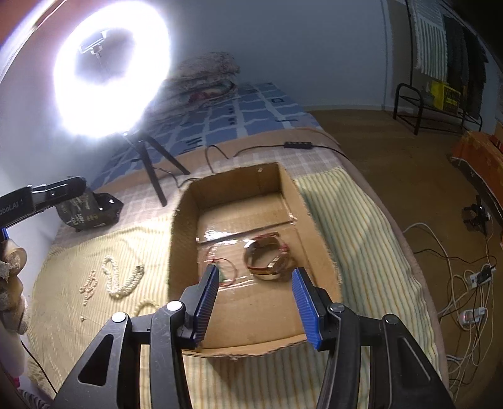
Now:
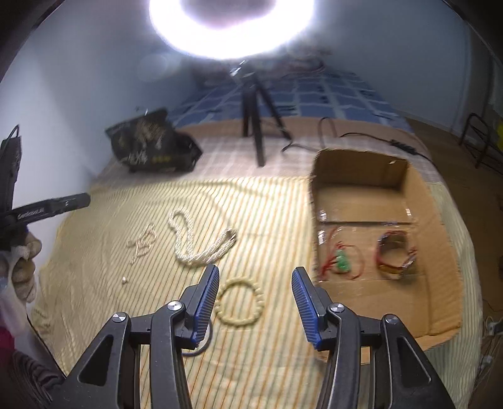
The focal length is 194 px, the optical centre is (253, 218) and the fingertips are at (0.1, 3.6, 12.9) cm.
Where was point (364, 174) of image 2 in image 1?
[238, 190]
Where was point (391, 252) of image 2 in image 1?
[267, 254]
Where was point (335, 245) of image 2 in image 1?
[210, 261]
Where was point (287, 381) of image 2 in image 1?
[191, 378]
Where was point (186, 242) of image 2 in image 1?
[114, 281]
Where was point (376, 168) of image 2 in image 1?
[247, 180]
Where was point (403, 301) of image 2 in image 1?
[284, 298]
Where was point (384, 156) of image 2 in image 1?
[250, 168]
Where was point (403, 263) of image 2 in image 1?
[270, 264]
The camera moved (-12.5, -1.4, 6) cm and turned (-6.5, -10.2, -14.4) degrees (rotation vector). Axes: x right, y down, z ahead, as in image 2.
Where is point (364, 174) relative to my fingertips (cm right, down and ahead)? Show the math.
In image 1: (238, 190)
Lens distortion: too large to triangulate
Depth by eye ≈ 26.5 cm
Right of the camera ≈ 17.6 cm
Down from the camera ≈ -7.0 cm
From the fingertips = (right, down, depth) − fingertips = (17.6, -7.0, 26.5) − (0.1, 3.6, 12.9) = (17.5, -10.6, 13.6) cm
Between the fingers? no
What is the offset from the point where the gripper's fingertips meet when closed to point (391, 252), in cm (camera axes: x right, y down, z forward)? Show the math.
In image 1: (267, 254)
Lens distortion: too large to triangulate
Depth by eye ≈ 20.1 cm
Right of the camera ≈ 17.9 cm
Down from the camera ≈ 4.4 cm
From the fingertips = (right, down, depth) − fingertips = (17.9, 4.4, 20.1) − (0.1, 3.6, 12.9) = (17.8, 0.8, 7.2) cm
Between the fingers? no
